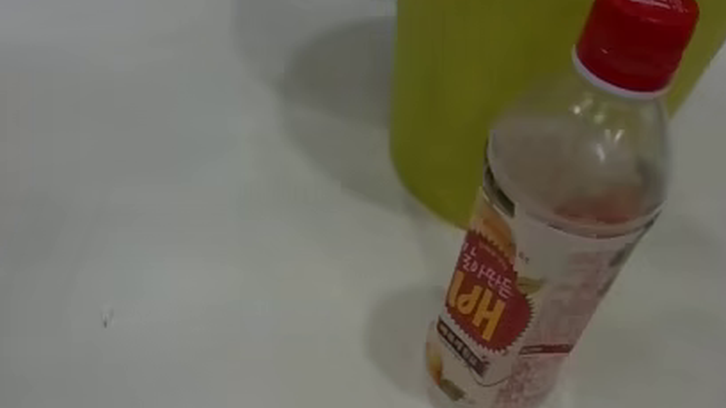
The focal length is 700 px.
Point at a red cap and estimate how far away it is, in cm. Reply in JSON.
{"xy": [631, 29], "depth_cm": 19.8}
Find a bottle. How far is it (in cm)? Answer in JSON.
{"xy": [567, 187], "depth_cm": 23.0}
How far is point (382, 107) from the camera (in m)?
0.486
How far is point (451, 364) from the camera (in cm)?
32.8
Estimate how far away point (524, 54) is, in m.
0.319
